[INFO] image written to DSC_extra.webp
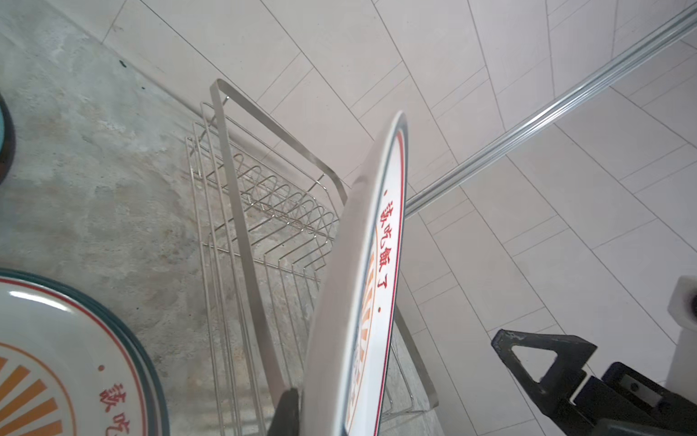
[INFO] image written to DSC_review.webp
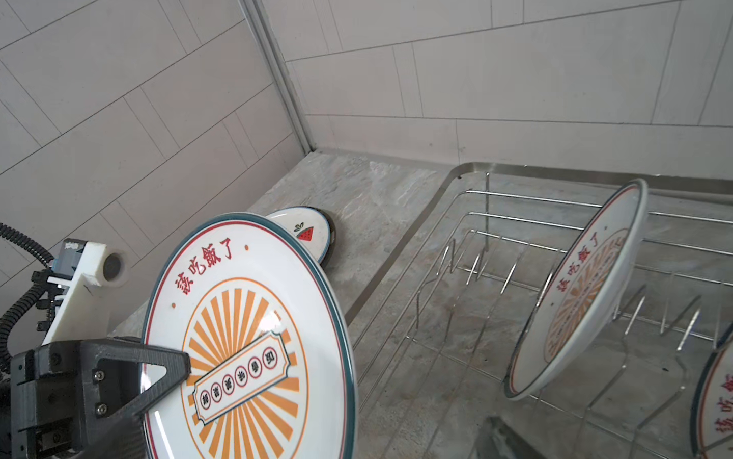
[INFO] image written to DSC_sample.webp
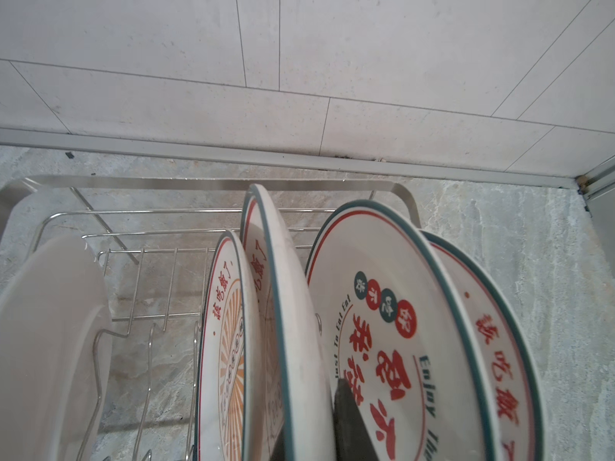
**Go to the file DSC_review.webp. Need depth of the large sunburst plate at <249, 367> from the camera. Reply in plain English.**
It's roughly 18.5 centimetres from the lens.

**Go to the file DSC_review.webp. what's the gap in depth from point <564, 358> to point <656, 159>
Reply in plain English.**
Roughly 25.8 centimetres farther from the camera.

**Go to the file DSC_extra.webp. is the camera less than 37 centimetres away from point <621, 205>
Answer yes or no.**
no

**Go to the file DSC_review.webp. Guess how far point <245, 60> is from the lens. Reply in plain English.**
Around 73.0 centimetres.

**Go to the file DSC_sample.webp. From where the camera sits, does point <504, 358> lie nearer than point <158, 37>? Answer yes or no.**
yes

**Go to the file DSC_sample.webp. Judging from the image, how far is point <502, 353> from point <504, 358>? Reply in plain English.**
It comes to 0.2 centimetres.

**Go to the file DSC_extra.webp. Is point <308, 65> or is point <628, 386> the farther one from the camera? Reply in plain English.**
Point <308, 65> is further away.

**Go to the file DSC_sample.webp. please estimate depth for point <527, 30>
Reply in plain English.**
Maybe 25.6 centimetres.

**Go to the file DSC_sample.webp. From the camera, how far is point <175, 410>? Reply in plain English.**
Estimated at 23.3 centimetres.

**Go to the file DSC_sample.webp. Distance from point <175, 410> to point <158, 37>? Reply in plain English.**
I get 33.1 centimetres.

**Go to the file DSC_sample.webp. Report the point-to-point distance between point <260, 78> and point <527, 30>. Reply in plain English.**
Close to 27.0 centimetres.

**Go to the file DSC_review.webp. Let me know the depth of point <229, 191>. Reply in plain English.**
Around 76.6 centimetres.

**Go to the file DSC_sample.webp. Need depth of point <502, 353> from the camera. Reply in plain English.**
Depth: 11.5 centimetres.

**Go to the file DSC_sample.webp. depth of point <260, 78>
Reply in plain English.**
Roughly 30.1 centimetres from the viewpoint.

